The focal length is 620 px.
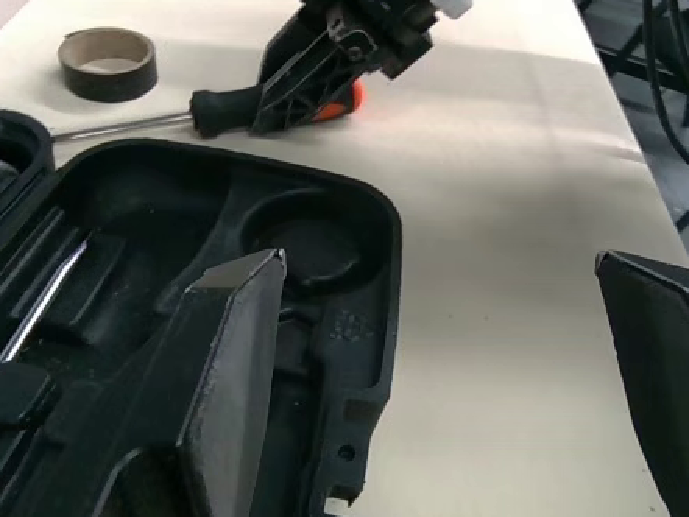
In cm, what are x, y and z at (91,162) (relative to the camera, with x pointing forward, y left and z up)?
(25.5, 10.2, 3.9)

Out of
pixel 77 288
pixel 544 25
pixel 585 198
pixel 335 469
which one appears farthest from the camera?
pixel 544 25

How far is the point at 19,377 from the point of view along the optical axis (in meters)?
0.185

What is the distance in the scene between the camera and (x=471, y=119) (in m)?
0.337

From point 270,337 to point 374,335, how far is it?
0.117 meters

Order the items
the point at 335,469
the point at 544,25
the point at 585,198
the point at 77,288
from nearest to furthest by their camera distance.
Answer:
the point at 335,469, the point at 77,288, the point at 585,198, the point at 544,25

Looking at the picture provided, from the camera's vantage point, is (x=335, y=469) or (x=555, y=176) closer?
(x=335, y=469)

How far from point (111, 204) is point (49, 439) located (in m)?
0.109

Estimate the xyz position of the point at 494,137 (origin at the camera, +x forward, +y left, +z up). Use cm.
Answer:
(32.7, -8.2, 6.6)

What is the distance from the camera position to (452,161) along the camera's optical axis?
0.307 metres

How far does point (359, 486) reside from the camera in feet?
0.557

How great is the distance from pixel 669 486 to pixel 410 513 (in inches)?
4.66

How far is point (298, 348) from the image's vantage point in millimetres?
211

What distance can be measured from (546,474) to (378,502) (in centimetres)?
5.6

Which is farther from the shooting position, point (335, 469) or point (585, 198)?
point (585, 198)

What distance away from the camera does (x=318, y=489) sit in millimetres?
168

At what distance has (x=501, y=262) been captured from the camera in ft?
0.853

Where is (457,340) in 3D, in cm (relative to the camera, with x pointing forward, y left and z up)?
(23.0, -4.3, -3.1)

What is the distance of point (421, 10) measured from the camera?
0.863ft

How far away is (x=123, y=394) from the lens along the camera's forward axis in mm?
66

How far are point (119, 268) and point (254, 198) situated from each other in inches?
2.31

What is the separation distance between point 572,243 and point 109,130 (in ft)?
0.731
